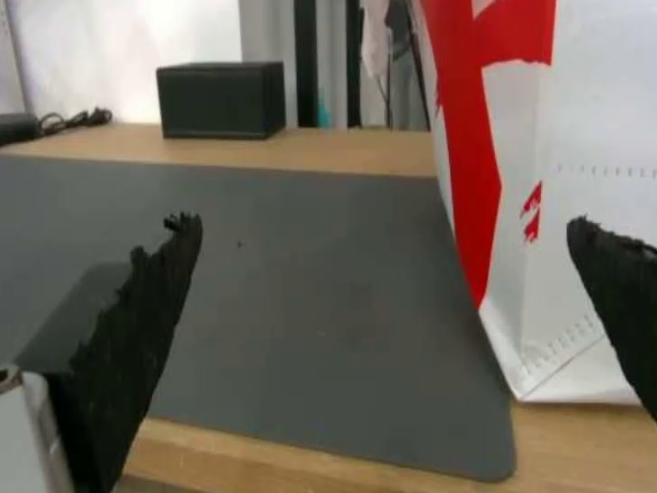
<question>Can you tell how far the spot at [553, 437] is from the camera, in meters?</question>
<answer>0.215 meters</answer>
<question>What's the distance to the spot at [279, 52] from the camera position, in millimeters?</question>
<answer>1035 millimeters</answer>
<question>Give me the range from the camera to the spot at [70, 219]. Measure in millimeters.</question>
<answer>517 millimeters</answer>
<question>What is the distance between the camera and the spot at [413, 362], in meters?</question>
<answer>0.269 meters</answer>
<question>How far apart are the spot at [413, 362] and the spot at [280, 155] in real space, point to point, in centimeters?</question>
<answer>46.7 centimeters</answer>
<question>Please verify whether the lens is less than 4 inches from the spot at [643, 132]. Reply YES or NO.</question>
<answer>NO</answer>
